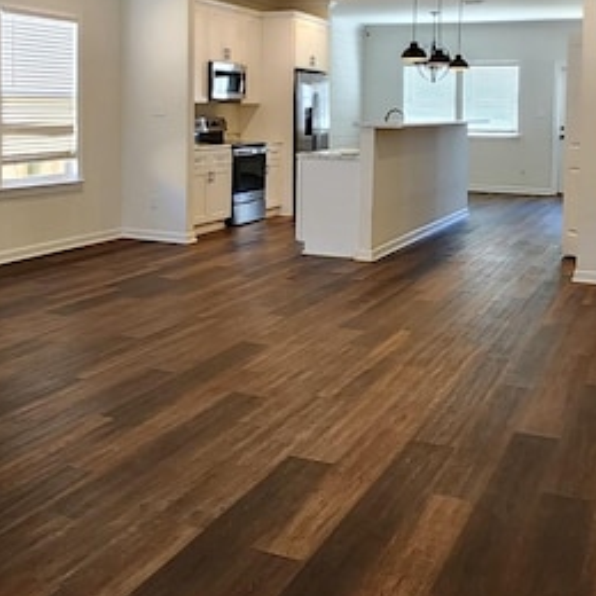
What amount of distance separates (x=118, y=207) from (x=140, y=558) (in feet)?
18.7

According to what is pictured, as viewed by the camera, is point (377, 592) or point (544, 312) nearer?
point (377, 592)

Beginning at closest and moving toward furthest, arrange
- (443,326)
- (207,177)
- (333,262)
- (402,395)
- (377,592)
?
(377,592) → (402,395) → (443,326) → (333,262) → (207,177)

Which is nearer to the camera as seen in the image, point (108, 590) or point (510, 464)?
point (108, 590)

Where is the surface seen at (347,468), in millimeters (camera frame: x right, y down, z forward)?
(190, 594, 3080)

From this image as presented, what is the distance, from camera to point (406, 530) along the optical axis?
2669 millimetres

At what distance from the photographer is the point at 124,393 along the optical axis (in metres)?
3.84

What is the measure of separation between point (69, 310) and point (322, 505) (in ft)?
9.68

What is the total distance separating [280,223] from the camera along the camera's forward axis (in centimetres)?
889

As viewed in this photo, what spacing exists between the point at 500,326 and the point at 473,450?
1789 millimetres

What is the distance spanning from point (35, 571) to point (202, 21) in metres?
6.33

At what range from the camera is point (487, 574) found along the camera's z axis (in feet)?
7.99

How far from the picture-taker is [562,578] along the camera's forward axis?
2.41 metres

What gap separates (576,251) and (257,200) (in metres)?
3.80

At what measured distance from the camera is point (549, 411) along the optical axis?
3.58 m

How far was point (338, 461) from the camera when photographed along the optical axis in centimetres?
313

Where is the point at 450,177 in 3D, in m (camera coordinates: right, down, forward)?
(1.72, -1.37, 8.79)

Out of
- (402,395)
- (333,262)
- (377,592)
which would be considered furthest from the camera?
(333,262)

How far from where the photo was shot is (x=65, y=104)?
6.95m

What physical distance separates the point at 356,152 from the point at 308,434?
13.1 ft

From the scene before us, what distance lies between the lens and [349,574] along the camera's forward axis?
2.45 meters

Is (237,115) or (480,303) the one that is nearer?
(480,303)

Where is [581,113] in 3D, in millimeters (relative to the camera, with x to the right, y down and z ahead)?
(2289, -1493, 6185)
